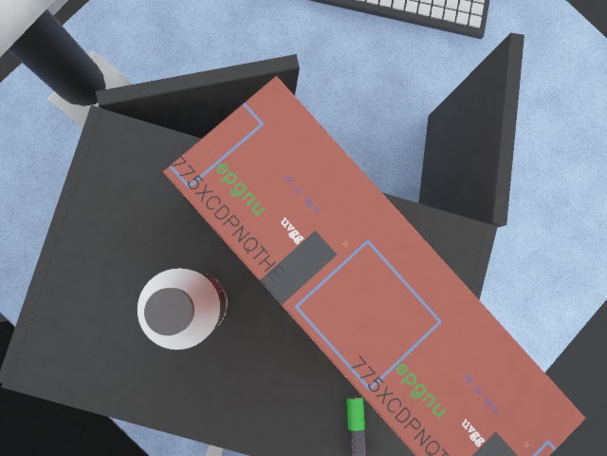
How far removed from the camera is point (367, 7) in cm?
81.9

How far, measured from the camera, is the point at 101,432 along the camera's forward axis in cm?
152.4

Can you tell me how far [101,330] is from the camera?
49.3cm

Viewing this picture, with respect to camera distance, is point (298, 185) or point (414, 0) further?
point (414, 0)

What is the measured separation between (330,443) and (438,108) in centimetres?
46.9

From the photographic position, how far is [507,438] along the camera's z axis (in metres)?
0.212

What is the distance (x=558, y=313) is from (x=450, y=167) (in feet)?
0.978

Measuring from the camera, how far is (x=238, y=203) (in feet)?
0.698

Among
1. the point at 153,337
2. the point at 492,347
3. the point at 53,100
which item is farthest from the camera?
the point at 53,100

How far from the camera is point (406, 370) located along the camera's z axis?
0.693 ft

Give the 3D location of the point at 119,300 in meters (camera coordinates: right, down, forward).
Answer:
(-0.161, 0.063, 0.497)

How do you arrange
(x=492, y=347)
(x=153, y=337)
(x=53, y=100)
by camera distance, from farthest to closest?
(x=53, y=100) → (x=153, y=337) → (x=492, y=347)

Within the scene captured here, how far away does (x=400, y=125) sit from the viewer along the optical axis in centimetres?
81.9

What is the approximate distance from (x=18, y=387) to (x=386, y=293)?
0.400 m

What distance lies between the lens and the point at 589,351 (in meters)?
1.764

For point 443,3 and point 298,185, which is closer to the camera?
point 298,185

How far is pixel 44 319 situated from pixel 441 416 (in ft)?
1.286

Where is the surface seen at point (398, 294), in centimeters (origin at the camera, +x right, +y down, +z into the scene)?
(3.6, 2.5, 21.4)

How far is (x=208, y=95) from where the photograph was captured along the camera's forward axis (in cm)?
54.8

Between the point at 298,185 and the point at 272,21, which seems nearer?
the point at 298,185

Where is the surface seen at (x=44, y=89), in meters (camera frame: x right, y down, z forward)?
(-0.358, -0.190, 0.788)

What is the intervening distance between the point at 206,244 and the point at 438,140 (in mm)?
380

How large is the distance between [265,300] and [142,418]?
144mm
